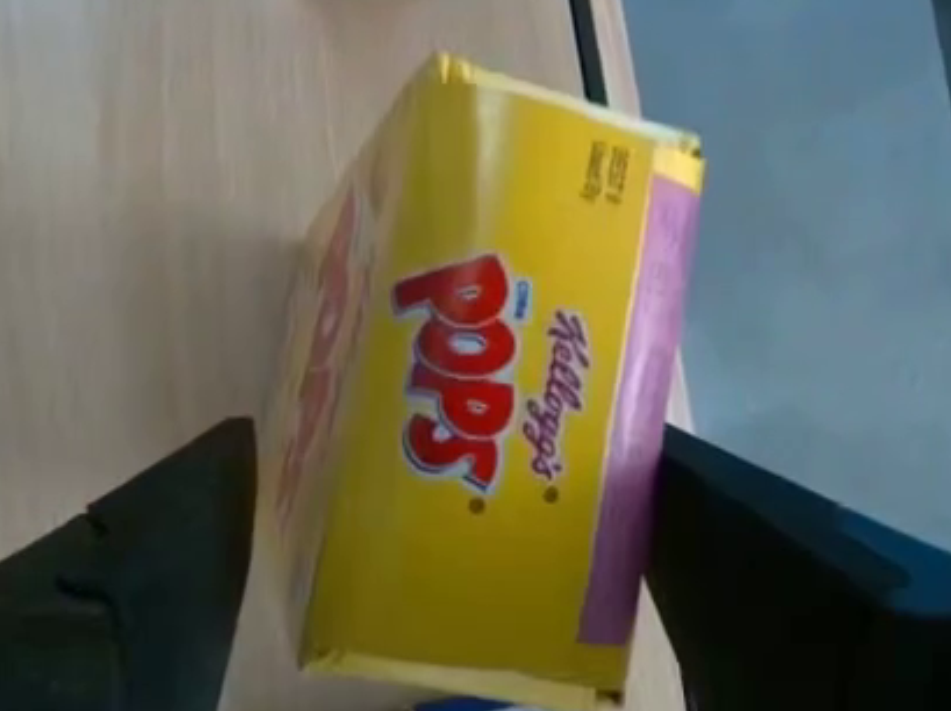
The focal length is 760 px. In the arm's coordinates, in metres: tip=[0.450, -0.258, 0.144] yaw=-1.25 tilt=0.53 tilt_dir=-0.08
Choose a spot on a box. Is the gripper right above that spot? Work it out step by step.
Box: pixel (466, 419)
Spot straight below the gripper: (452, 450)
Gap right in the image: about -0.008 m
Gap up in the image: about 0.004 m
Image right, in the arm's axes = (cos(yaw), sin(yaw)) = (cos(-1.25), sin(-1.25)) = (0.315, -0.949)
Image up, in the arm's axes = (-sin(yaw), cos(yaw)) = (0.949, 0.315)
Move = gap right * image right + gap up * image up = -0.008 * (0.315, -0.949) + 0.004 * (0.949, 0.315) = (0.001, 0.009) m
New position = tip + move = (0.450, -0.258) + (0.001, 0.009) = (0.451, -0.249) m
Distance to move = sqrt(0.001^2 + 0.009^2) = 0.009 m
Lined up (within 0.02 m)? 0.009 < 0.02, so yes
